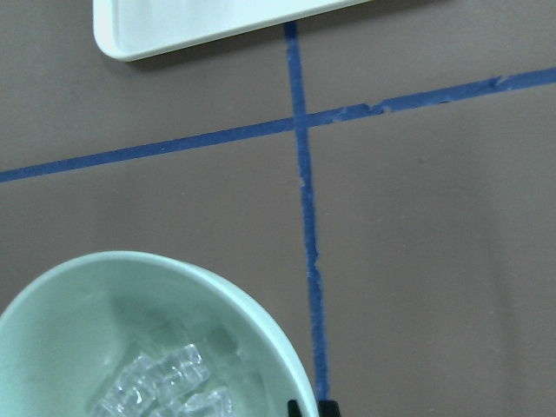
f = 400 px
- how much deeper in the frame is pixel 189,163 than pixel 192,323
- About 4.8in.
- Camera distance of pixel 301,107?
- Around 11.7in.
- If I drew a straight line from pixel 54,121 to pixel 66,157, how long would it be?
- Around 1.5in, point to point.
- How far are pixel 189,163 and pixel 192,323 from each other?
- It's about 6.1in.
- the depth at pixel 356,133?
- 11.2in or so.
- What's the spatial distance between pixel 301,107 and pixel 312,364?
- approx 7.3in
